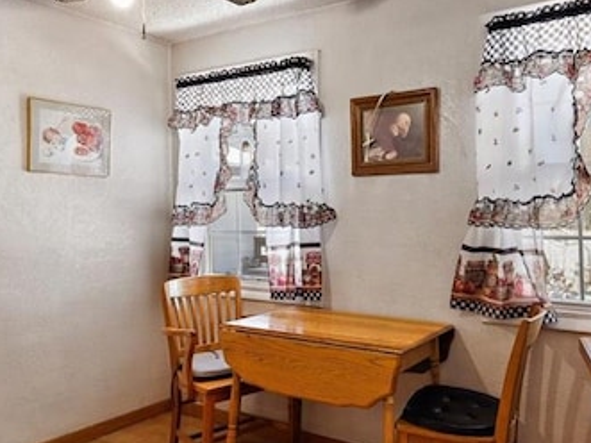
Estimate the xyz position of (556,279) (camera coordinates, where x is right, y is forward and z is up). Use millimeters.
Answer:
(1121, 2166, -250)

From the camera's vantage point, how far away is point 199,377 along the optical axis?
2588 millimetres

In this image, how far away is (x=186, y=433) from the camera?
2909 mm

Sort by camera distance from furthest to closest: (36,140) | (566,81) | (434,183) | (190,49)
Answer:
(190,49) → (36,140) → (434,183) → (566,81)

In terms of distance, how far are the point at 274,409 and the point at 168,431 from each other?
641 millimetres

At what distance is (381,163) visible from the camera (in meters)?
2.55

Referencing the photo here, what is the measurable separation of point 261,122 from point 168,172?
885mm

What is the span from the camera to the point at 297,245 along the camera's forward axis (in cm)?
277

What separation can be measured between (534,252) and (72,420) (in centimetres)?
254

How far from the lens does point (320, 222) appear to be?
107 inches

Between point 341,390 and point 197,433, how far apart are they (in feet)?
4.18

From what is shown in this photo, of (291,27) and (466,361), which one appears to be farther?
(291,27)

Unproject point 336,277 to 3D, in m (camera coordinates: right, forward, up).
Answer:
(0.22, 2.73, -0.29)

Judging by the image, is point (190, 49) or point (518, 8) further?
point (190, 49)

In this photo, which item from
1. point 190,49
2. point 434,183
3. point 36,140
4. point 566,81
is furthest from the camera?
point 190,49

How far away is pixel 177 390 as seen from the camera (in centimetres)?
277

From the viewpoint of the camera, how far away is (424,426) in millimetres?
1893

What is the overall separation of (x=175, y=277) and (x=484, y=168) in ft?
6.45

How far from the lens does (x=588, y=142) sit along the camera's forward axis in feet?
6.73

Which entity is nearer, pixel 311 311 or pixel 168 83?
pixel 311 311

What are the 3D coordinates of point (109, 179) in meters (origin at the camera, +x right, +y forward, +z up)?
(-1.05, 3.20, 0.24)

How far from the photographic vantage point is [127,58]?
3.28m

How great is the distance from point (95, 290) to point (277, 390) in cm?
139
